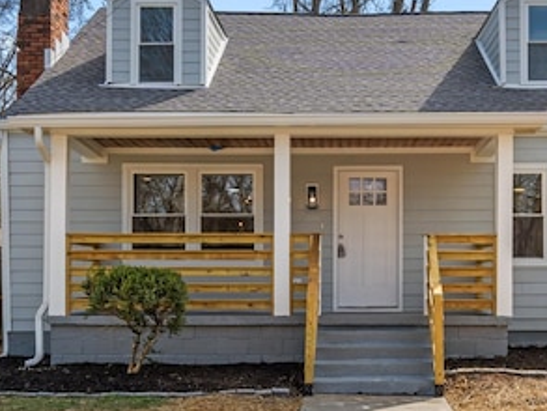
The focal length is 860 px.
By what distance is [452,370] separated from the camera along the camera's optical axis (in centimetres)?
889

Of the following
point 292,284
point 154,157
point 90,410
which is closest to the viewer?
point 90,410

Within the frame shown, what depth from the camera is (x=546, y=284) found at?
10.7m

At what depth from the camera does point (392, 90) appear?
1078 centimetres

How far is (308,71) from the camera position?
11.6 m

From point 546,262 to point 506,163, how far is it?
2.03m

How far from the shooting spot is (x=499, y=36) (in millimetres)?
11260

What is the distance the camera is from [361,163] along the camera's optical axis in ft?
36.8

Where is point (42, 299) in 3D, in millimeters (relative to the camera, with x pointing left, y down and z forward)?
(2939, 1207, 11377)

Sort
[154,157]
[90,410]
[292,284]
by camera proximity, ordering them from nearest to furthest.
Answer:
[90,410]
[292,284]
[154,157]

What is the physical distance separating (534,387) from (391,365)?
1460 millimetres

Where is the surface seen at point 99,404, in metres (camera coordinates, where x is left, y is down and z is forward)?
(1.58, 1.82, 8.09)

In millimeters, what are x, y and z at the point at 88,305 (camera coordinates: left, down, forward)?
(1980, 1080, 9559)

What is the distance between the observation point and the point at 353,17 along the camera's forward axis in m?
13.7

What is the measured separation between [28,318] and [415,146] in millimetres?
5410

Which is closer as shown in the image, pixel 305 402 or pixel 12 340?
pixel 305 402

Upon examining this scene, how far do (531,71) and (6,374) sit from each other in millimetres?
7369

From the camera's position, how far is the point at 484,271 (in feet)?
31.7

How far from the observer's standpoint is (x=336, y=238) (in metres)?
11.2

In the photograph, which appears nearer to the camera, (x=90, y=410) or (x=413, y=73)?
(x=90, y=410)

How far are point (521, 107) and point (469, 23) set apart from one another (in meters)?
3.39

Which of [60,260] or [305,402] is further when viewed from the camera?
[60,260]

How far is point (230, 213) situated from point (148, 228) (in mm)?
1088
